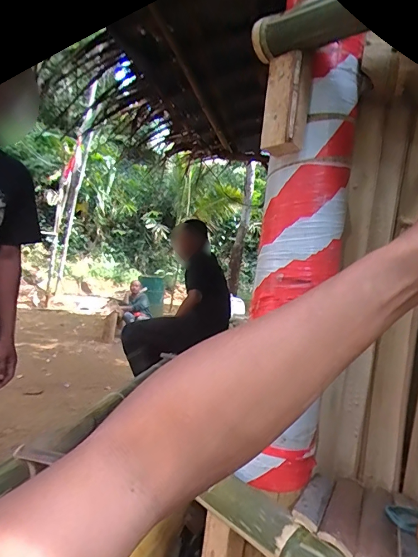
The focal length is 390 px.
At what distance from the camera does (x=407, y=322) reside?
56.6 cm

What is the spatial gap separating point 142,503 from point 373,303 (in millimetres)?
186

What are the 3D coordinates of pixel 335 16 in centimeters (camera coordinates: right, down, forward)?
(15.3, -31.7, 47.7)

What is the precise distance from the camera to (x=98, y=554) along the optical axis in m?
0.188

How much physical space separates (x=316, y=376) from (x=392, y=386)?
0.375 metres

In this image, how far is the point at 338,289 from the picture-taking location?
0.265m

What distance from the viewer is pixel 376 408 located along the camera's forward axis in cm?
56.7

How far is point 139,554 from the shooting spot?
0.566m

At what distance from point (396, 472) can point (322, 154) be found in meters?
0.451

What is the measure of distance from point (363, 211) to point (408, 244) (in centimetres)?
35.1

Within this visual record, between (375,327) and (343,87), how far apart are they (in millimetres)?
404

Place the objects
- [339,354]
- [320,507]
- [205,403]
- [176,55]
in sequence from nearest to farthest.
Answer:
1. [205,403]
2. [339,354]
3. [320,507]
4. [176,55]

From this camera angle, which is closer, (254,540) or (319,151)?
(254,540)

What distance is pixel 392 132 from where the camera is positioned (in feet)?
1.952

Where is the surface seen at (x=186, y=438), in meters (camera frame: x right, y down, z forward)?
(-0.013, 0.092, 0.227)

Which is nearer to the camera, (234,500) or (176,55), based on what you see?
(234,500)

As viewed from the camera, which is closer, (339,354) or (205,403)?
(205,403)

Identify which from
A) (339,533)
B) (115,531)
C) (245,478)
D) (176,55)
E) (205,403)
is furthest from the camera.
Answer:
(176,55)

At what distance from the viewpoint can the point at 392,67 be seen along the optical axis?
53.0cm

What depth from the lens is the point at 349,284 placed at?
26.5 cm

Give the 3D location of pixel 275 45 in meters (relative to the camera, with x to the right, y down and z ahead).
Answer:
(0.089, -0.315, 0.534)

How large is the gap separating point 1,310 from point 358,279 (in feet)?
3.498

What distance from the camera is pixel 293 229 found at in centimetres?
52.8
